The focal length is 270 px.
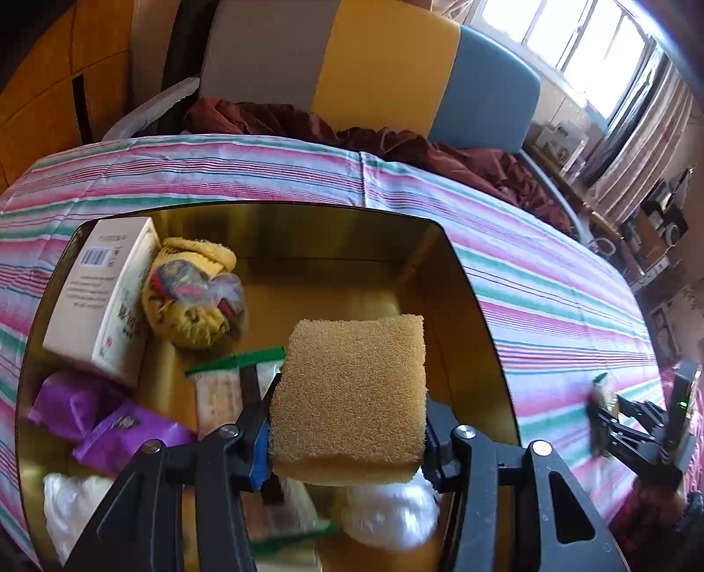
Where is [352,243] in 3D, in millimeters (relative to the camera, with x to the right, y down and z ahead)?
(5, -44, 189)

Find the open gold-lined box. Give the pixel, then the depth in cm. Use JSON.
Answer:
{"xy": [480, 317], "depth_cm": 14.1}

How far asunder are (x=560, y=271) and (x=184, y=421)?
1.597ft

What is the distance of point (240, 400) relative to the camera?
0.117 m

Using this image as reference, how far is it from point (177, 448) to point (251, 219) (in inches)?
5.52

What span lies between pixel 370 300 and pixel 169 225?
5.98 inches

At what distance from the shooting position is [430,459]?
7.1cm

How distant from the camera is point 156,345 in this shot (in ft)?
0.459

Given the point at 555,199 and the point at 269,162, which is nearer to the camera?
the point at 269,162

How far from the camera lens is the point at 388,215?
0.170m

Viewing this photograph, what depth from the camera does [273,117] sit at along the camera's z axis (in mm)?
355

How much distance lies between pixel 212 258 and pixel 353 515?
0.151 metres

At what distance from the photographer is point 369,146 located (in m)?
0.334

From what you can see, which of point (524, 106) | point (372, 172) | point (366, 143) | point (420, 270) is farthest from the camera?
point (524, 106)

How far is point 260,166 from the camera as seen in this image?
25.4cm

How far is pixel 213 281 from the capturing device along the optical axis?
0.436 ft

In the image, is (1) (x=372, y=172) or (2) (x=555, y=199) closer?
(1) (x=372, y=172)

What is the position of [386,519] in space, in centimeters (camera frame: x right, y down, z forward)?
(1.7, 9.3, 8.8)
